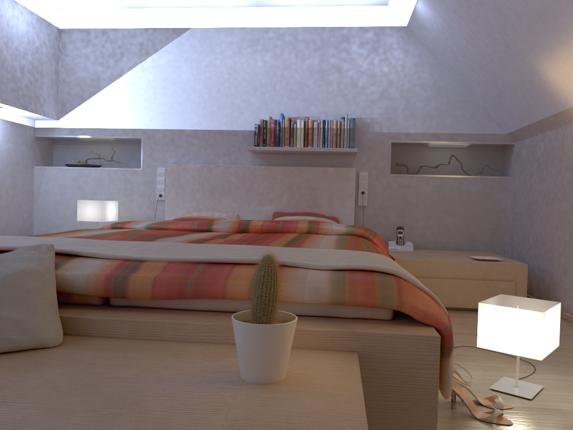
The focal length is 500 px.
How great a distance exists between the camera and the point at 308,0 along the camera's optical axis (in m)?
4.15

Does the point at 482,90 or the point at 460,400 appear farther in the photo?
the point at 482,90

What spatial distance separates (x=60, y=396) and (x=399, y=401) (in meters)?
0.81

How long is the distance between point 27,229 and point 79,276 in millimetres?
3497

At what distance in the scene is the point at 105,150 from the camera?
4.81m

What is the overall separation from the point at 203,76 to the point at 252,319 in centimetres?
362

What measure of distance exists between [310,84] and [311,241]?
2.16m

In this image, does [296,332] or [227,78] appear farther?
[227,78]

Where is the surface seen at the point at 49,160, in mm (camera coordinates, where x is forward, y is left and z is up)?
(4799, 2292, 522)

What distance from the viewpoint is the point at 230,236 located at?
2761 millimetres

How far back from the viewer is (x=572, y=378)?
203 centimetres

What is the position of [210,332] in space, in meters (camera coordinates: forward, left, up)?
(1.32, 0.20, -0.31)

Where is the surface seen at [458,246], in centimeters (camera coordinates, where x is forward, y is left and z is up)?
(420, -145, -27)

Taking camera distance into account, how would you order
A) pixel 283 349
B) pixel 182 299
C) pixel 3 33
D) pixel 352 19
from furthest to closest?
pixel 352 19 → pixel 3 33 → pixel 182 299 → pixel 283 349

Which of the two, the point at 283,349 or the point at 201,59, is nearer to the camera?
the point at 283,349

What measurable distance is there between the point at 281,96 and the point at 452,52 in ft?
4.70

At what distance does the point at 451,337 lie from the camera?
1346 millimetres

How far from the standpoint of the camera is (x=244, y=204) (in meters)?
4.27

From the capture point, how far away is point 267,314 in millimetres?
1042

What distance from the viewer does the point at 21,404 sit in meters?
0.91

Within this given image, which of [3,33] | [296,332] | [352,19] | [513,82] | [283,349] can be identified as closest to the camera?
[283,349]

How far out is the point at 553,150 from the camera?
3.38m

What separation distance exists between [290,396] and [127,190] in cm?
383
